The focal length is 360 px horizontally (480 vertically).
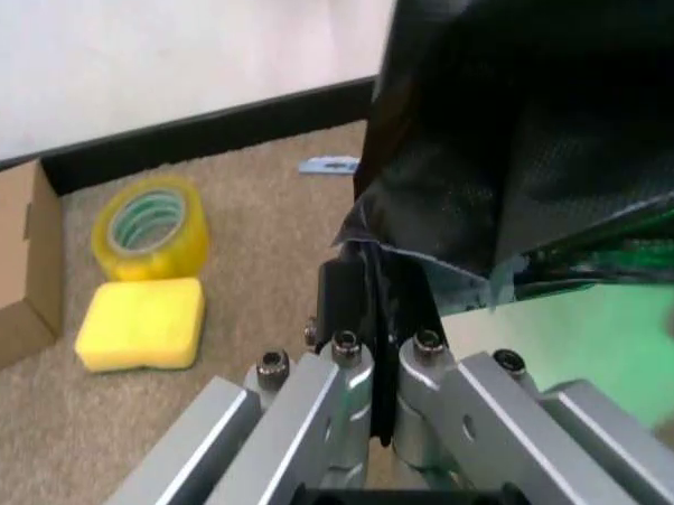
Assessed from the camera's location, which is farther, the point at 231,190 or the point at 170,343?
the point at 231,190

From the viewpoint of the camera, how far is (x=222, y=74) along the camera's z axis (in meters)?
0.513

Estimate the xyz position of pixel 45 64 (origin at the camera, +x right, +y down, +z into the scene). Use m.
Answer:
(-0.363, -0.176, 0.443)

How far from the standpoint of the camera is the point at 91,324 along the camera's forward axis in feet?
1.178

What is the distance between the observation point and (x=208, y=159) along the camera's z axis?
1.851 ft

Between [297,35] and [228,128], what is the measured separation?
0.488 feet

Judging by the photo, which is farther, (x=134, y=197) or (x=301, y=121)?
(x=301, y=121)

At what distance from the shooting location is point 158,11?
0.447 metres

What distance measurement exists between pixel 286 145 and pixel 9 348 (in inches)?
15.31

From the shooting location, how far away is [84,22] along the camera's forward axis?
43.2cm

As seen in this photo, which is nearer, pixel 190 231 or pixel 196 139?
pixel 190 231

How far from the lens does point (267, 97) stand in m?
0.555

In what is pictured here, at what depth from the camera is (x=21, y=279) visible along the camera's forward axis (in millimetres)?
347

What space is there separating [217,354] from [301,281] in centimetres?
11.2

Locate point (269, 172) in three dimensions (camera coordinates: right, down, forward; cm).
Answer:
(-10.1, -9.0, 54.5)

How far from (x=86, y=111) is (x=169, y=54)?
0.431ft

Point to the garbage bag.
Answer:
(514, 148)

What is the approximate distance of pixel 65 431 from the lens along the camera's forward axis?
0.339m
